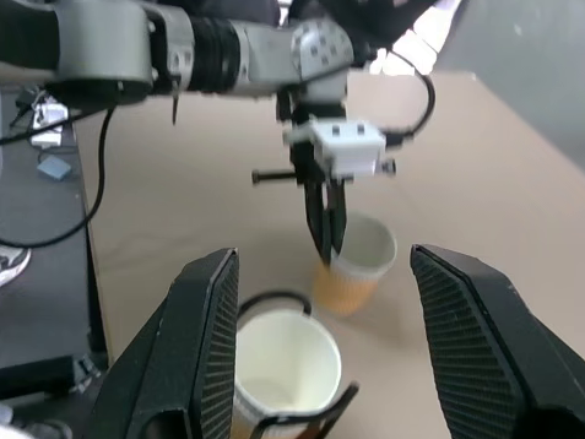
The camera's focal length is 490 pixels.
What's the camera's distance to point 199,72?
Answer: 35.3cm
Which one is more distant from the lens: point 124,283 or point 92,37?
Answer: point 124,283
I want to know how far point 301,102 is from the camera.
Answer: 39.6cm
